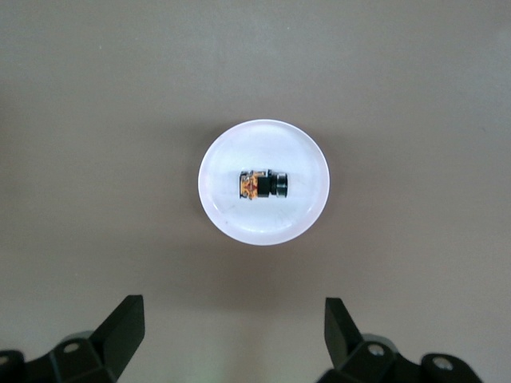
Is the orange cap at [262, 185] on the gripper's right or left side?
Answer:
Right.
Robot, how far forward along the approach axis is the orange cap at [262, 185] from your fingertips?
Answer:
26.5cm.
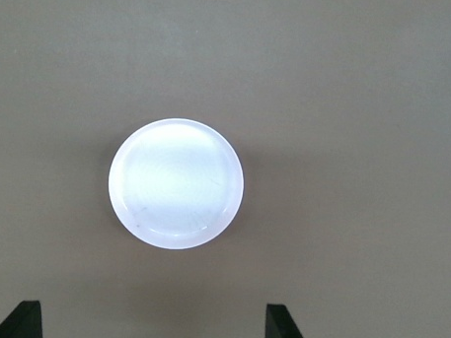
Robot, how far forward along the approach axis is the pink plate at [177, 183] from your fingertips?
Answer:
38.0cm.
